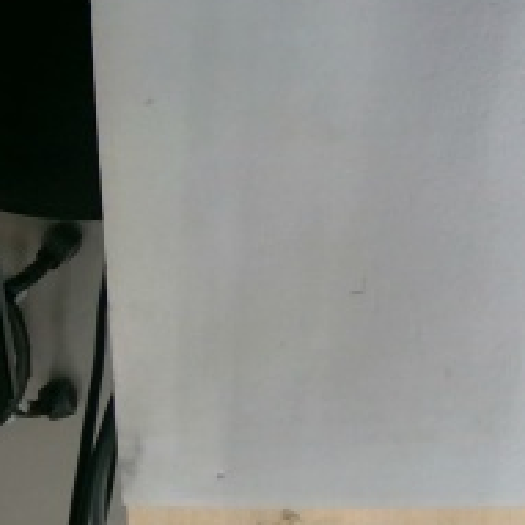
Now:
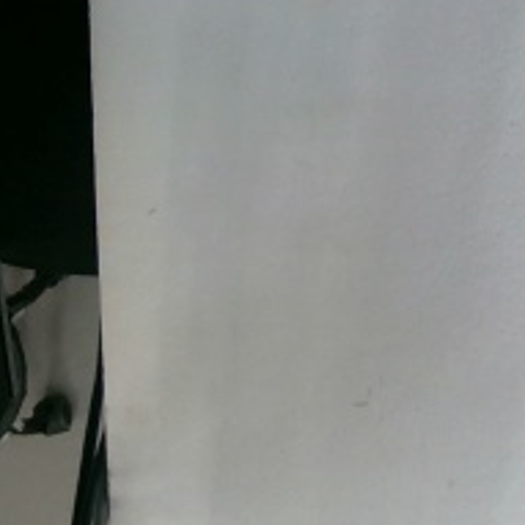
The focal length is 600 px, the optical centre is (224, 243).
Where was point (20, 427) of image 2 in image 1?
[26, 409]
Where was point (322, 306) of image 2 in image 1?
[318, 199]
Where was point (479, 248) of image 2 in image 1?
[465, 138]
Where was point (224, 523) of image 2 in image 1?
[230, 422]
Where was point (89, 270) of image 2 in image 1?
[93, 215]
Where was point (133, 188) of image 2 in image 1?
[136, 88]
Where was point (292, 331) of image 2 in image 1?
[290, 225]
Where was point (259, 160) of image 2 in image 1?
[254, 57]
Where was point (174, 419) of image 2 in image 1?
[180, 317]
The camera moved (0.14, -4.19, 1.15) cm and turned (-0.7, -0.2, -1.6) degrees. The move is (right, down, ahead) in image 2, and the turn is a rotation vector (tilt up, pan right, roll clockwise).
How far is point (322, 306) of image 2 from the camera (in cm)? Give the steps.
In image 1: (318, 199)
Lens distortion: small
With the camera's turn undone = (318, 199) rotated by (0.7, 0.2, 1.6) degrees = (322, 194)
Parallax in y = 194 - 306 = -112 px
Pixels from centre = 194 - 243 = -49 px
Depth = (focal length * move down - pixels from centre * move ahead) / parallax = (600 * (-4.19) - (-49) * 1.15) / (-112) = (-2514 - (-56.35)) / (-112) = -2457.65 / (-112) = 21.9 cm
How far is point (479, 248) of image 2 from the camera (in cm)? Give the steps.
In image 1: (465, 138)
Lens distortion: small
With the camera's turn undone = (465, 138) rotated by (0.7, 0.2, 1.6) degrees = (471, 137)
Parallax in y = 137 - 248 = -111 px
Pixels from centre = 137 - 243 = -106 px
Depth = (focal length * move down - pixels from centre * move ahead) / parallax = (600 * (-4.19) - (-106) * 1.15) / (-111) = (-2514 - (-121.9)) / (-111) = -2392.1 / (-111) = 21.6 cm
